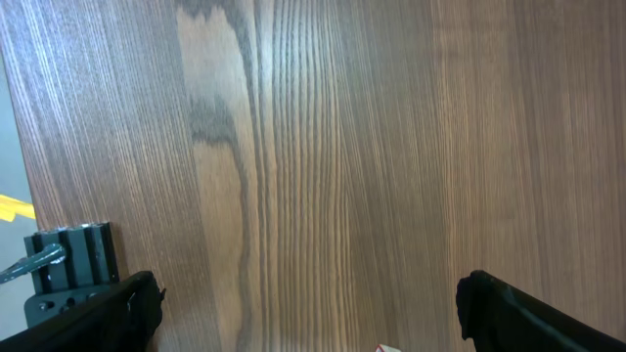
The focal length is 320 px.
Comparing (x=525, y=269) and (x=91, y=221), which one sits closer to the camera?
(x=91, y=221)

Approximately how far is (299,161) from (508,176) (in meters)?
0.265

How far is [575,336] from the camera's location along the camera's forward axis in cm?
5.8

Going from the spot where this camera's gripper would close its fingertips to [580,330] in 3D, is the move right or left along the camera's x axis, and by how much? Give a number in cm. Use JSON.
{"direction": "right", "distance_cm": 5.2}

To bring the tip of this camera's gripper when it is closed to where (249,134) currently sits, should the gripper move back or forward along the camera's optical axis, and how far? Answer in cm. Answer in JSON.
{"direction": "forward", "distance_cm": 22.4}

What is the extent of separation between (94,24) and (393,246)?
371 millimetres

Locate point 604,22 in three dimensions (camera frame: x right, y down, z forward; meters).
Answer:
(0.381, -0.201, 0.412)

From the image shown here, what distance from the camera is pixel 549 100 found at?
0.400 metres

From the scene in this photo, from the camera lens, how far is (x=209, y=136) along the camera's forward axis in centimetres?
31.2

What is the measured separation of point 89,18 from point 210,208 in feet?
0.669

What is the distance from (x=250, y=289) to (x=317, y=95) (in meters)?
0.215

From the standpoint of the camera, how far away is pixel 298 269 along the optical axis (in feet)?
1.119

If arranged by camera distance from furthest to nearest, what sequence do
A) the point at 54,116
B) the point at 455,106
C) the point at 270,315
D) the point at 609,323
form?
the point at 609,323, the point at 455,106, the point at 270,315, the point at 54,116

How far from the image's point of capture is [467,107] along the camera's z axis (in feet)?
1.224

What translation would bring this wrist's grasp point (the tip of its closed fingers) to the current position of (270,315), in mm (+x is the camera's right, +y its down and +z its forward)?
(-45, 115, 243)

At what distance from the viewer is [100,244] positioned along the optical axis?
282 millimetres

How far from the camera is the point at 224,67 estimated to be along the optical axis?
310 mm

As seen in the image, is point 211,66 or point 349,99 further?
point 349,99

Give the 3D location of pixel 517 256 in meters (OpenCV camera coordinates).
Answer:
(0.264, 0.103, 0.406)

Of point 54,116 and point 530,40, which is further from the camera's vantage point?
point 530,40

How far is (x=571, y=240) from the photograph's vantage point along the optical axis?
42.4cm

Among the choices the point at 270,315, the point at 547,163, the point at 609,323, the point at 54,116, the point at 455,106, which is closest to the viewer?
the point at 54,116

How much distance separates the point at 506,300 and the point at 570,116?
45.4cm

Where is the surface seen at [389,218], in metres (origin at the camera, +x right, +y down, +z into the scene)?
(0.086, 0.047, 0.360)

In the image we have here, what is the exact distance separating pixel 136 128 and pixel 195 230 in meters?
0.112

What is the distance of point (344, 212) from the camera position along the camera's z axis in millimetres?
348

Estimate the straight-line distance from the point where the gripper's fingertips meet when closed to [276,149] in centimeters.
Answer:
24.2
